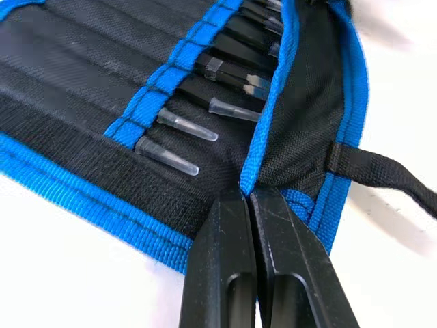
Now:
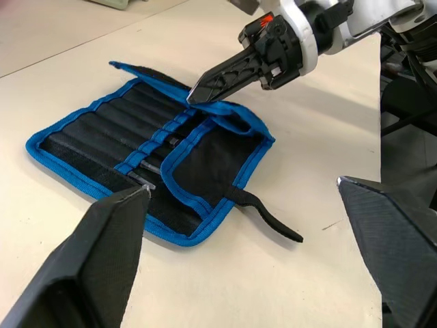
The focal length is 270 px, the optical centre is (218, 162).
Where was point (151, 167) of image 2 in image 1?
[182, 123]
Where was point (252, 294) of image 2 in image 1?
out of view
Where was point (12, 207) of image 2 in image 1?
out of view
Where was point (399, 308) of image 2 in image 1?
on the gripper
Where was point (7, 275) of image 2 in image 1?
out of view
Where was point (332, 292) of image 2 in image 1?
out of view
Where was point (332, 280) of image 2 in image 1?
out of view
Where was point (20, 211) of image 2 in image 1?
out of view
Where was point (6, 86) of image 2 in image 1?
out of view
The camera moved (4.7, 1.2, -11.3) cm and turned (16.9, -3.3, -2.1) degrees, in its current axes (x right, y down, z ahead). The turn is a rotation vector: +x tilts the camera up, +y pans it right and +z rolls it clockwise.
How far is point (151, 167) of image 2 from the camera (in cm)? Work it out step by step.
Match in image 1: (182, 123)
Lens distortion: small
With the camera's turn undone = (182, 123) rotated by (-16.9, 3.3, 2.1) degrees = (198, 202)
Parallax in x = 198 − 151 = 47 px
Pixels from centre = 198 − 218 = -20 px
Depth = (focal length × move right − pixels from centre × move ahead) / parallax = (270 × 4.7 − (-20) × (-11.3)) / 47 = (1269 − 226) / 47 = 1043 / 47 = 22.2 cm
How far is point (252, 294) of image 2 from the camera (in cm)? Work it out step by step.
Match in image 1: out of view, so can't triangulate
Estimated depth ≈ 17.7 cm
